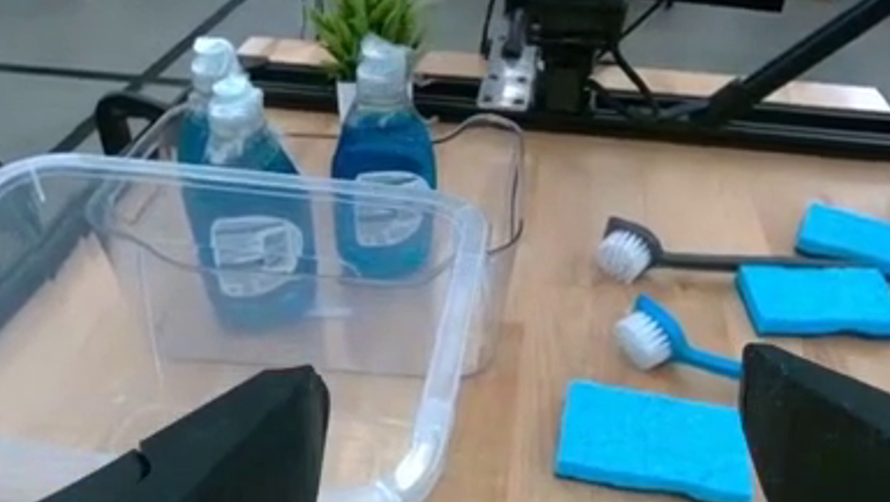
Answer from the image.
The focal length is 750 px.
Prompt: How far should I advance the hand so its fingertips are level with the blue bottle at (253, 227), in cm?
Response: 27.8

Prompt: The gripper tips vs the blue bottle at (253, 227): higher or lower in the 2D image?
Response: lower

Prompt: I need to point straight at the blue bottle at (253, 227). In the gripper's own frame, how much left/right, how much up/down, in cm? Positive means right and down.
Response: [-11.9, 7.1]

